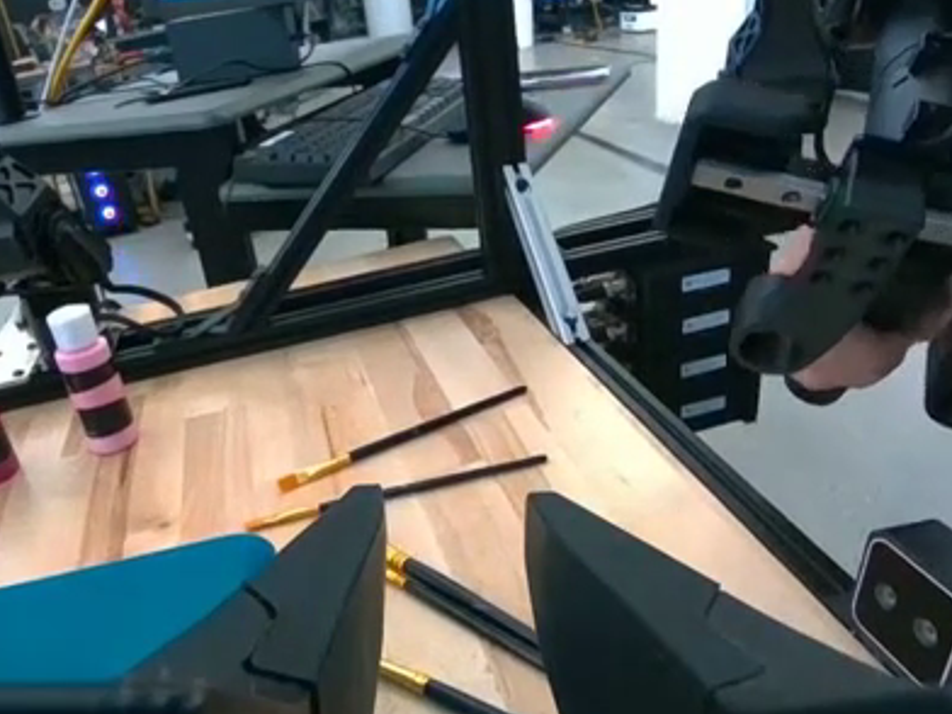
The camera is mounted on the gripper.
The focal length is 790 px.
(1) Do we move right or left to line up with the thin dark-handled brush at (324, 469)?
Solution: left
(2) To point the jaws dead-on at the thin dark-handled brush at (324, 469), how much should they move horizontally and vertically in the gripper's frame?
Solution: 1.8 inches left and 6.1 inches down
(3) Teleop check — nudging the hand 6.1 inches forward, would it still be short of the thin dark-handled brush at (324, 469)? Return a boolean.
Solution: true
